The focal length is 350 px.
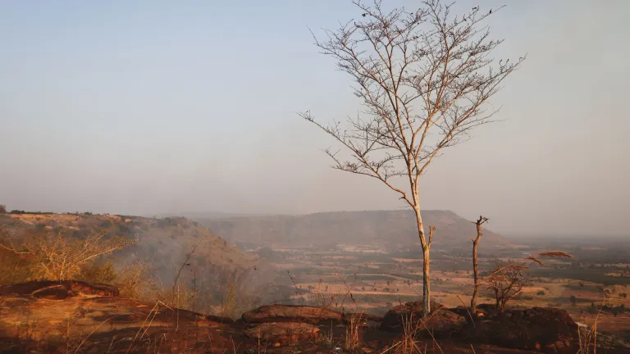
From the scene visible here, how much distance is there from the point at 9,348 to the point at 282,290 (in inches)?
1195

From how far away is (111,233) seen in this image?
3181 cm

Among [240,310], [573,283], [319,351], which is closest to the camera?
[319,351]

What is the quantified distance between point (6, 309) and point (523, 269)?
986 centimetres

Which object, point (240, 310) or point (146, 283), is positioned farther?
point (240, 310)

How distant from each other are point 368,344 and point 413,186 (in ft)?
12.0

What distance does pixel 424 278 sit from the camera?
7531 millimetres

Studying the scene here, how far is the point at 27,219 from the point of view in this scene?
92.3 feet

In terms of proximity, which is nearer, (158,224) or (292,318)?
(292,318)

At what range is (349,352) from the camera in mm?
5164

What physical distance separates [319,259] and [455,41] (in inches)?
2267

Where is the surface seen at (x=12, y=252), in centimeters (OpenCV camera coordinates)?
(-905, 227, 1053)

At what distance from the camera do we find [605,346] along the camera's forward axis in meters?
6.33

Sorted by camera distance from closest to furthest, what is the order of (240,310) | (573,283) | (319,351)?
(319,351), (240,310), (573,283)

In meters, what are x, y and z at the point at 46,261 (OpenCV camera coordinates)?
(-7.94, 2.51, 10.40)

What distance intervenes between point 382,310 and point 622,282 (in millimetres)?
19586

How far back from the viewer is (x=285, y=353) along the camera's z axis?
17.1ft

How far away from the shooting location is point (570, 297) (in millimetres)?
23234

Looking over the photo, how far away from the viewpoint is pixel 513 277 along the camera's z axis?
7.10 meters

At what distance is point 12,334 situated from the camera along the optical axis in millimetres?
5203

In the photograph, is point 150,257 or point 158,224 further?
point 158,224

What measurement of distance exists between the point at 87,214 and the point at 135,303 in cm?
3316

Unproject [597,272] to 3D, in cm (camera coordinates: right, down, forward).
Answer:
(2712, 917, 3375)
